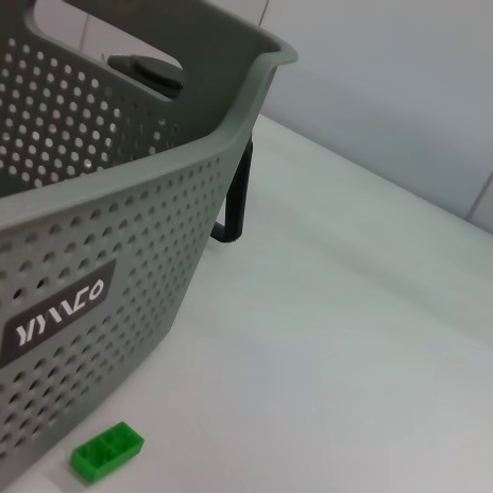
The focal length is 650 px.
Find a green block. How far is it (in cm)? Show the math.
Pixel: (107, 449)
Edges: (96, 436), (116, 468)
Size in pixels = √((116 - 96)² + (468 - 436)²) = 38 px
Real size ≈ 1.8 cm
Depth = focal length × real size / size in pixels = 650 × 1.8 / 38 = 30.8 cm
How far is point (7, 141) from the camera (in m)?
0.435
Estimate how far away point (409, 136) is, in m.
0.902
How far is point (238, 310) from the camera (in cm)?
47.5
